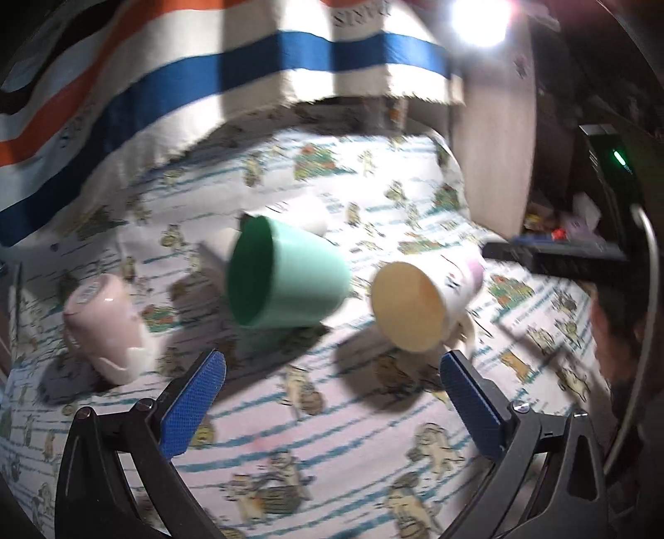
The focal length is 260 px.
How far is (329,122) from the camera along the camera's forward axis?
48.3 centimetres

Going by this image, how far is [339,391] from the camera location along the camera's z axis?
0.19 metres

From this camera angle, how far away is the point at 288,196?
39.0 cm

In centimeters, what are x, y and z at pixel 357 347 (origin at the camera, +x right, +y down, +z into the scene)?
(2.4, 6.3, 22.3)

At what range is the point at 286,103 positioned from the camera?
270mm

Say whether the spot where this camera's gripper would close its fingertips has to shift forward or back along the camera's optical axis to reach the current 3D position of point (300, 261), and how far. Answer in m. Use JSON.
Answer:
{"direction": "forward", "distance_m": 0.050}

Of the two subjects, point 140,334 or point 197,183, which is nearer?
point 140,334

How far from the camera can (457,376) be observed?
88mm

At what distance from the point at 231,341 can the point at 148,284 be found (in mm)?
210

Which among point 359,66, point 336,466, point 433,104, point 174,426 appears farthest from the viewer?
point 433,104

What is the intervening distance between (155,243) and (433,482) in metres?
0.45

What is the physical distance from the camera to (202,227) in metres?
0.36

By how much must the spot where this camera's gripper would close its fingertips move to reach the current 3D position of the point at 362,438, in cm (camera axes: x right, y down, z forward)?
(2.2, 7.9, 2.2)

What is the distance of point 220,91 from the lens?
0.822 feet

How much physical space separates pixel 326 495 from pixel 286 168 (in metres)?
0.41

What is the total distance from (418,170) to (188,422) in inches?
20.34

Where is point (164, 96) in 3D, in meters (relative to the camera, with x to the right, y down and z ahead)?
(-0.180, -0.196, 0.179)

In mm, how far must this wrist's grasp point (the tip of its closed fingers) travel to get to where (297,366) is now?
94

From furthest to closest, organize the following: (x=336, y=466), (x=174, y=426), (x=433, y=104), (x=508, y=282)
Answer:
(x=433, y=104)
(x=508, y=282)
(x=336, y=466)
(x=174, y=426)

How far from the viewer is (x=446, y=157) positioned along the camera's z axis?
0.45 m

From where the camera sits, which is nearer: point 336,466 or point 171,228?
point 336,466

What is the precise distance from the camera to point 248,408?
0.575 feet

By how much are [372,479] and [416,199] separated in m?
0.46

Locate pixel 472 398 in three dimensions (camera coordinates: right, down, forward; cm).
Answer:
(5.1, 4.4, 7.4)

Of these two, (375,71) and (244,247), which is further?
(375,71)

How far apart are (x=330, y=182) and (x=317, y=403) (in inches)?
13.45

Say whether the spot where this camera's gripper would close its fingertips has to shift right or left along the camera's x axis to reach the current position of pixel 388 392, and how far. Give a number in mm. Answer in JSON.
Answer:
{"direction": "right", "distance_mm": 46}
